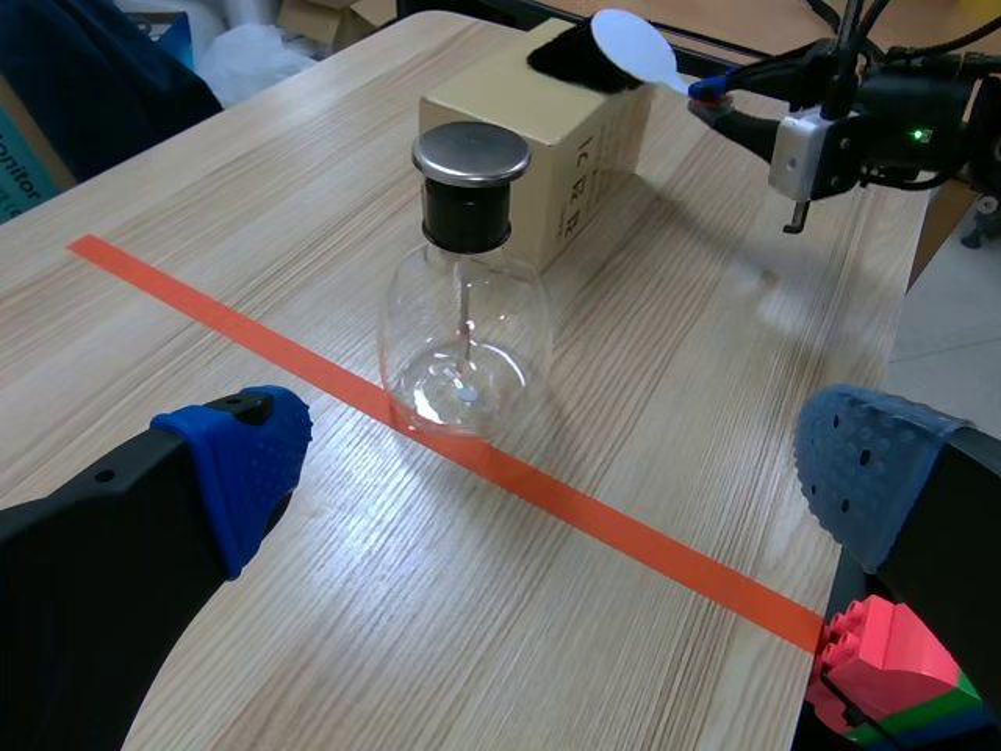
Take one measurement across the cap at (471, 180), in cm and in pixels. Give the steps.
Real size ≈ 5.5 cm
Endpoints: (471, 122), (471, 252)
Size in pixels = 252 - 122 = 130 px
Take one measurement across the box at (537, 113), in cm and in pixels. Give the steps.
Real size ≈ 13.7 cm
Endpoints: (493, 55), (606, 203)
Size in pixels = √((606 - 493)² + (203 - 55)²) = 186 px
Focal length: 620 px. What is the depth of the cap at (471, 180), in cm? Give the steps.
Depth = focal length × real size / size in pixels = 620 × 5.5 / 130 = 26.2 cm
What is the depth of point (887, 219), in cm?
50.3
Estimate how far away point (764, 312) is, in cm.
42.5
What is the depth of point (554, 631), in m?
0.281
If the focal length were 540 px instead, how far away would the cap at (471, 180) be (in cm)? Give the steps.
Depth = focal length × real size / size in pixels = 540 × 5.5 / 130 = 22.8 cm
